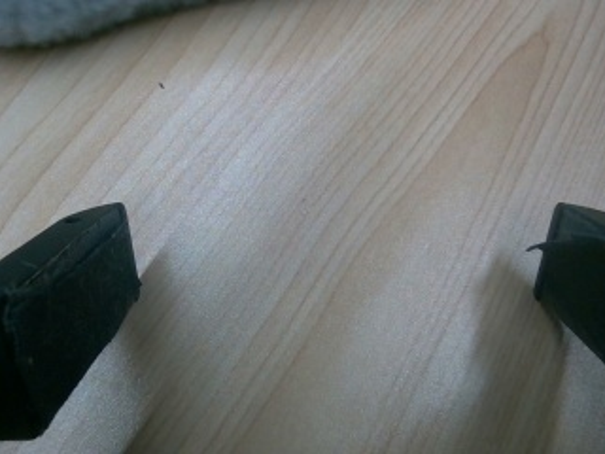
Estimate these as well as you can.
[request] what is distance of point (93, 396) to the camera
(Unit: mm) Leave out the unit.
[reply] 87
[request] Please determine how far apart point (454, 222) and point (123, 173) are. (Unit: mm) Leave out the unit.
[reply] 85
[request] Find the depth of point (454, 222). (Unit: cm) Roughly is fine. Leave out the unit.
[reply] 10
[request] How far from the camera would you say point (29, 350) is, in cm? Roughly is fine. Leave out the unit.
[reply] 6
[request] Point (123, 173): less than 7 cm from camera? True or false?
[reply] false
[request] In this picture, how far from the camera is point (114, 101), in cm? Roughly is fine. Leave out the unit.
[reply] 12
